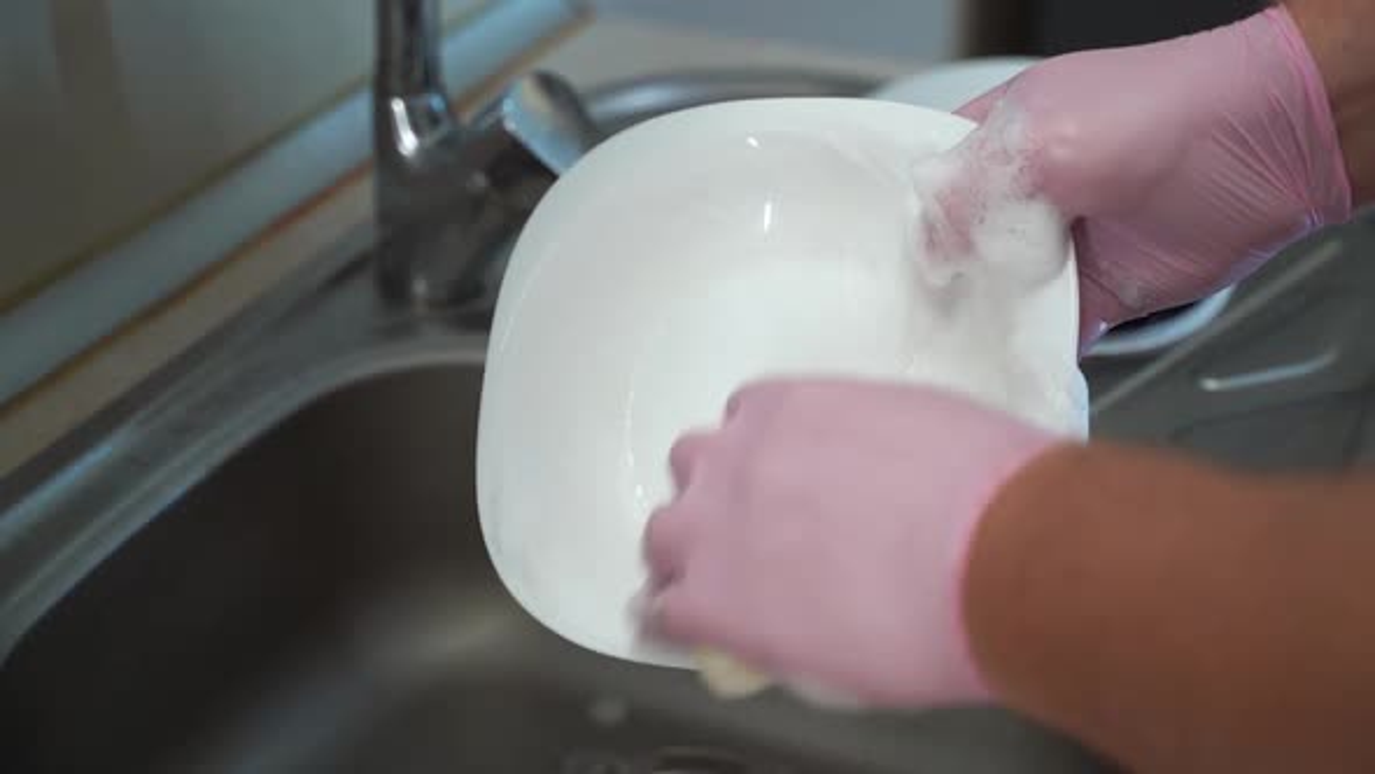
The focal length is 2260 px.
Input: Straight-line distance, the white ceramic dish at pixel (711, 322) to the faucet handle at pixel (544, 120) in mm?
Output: 208 millimetres
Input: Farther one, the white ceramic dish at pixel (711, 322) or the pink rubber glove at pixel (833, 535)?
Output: the white ceramic dish
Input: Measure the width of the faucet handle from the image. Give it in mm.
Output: 44 millimetres
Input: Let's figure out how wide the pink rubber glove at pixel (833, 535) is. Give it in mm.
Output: 94 millimetres
